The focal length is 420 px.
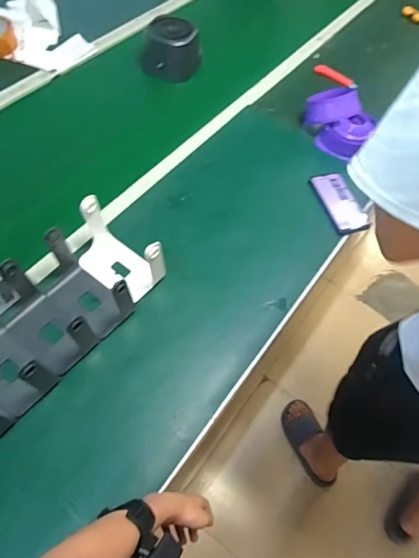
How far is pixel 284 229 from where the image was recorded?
2.984 ft

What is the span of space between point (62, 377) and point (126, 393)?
109mm

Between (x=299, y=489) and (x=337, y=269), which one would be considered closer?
(x=299, y=489)

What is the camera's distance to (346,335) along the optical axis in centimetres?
155.8

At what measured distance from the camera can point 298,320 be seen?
5.596ft

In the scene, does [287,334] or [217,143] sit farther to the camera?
[287,334]

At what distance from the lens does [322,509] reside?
1328mm

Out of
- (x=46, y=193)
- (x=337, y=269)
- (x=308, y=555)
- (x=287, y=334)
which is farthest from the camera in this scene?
(x=337, y=269)

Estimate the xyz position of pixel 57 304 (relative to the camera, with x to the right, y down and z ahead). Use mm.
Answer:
(-272, 46, 754)

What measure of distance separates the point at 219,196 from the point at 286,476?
3.217 ft

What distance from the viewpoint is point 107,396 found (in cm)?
67.7

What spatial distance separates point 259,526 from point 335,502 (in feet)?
0.830

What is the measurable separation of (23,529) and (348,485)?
1069 millimetres

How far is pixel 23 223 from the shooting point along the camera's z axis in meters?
0.842

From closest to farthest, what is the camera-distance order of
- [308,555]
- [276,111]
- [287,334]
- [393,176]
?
[393,176]
[276,111]
[308,555]
[287,334]

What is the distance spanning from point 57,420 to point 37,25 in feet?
3.661

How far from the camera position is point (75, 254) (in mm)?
797

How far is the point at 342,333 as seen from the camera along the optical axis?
1.569m

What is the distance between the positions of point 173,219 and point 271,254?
0.714 ft

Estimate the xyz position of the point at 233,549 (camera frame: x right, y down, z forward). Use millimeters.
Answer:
(77, 846, 1314)

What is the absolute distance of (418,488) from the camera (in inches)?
48.70

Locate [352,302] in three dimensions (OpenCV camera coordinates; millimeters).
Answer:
(584, 97, 1710)

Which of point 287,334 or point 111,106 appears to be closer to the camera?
point 111,106
